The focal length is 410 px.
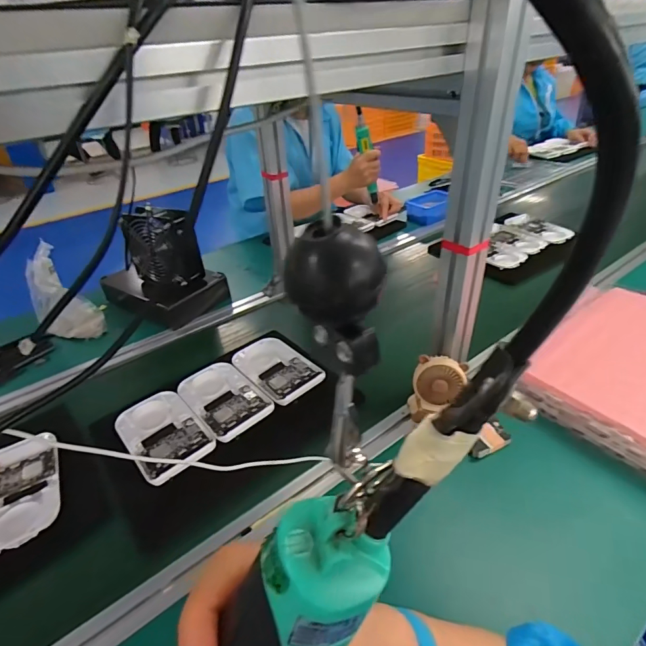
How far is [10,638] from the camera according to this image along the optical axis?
42.4 cm

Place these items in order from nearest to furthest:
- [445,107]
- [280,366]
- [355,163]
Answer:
[445,107] → [280,366] → [355,163]

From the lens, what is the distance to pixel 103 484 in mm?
565

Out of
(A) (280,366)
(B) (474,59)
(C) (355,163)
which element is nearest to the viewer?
(B) (474,59)

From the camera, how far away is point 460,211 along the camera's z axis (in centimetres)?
46.0

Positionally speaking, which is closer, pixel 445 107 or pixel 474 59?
pixel 474 59

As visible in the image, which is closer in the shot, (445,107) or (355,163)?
(445,107)

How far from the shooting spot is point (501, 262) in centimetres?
93.7

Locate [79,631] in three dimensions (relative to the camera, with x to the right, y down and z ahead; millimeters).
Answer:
(-237, 299, 396)

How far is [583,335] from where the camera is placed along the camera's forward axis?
63.0 centimetres

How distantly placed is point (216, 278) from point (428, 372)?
530 mm

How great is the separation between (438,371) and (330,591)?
44.9cm

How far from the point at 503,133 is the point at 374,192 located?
69.8 centimetres

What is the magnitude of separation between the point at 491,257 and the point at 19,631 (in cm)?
101.7

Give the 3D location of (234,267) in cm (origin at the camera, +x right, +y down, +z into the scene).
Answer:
(-25.2, -15.7, 115.3)

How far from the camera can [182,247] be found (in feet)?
2.66

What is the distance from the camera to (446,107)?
1.424ft

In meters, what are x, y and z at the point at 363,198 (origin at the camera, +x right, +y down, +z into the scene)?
(0.124, -0.382, 1.251)

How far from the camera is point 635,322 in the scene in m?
0.66

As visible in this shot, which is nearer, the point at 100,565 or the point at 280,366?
the point at 100,565

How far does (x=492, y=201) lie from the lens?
450mm

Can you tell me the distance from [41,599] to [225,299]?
0.59 meters

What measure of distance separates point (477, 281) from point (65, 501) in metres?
0.58
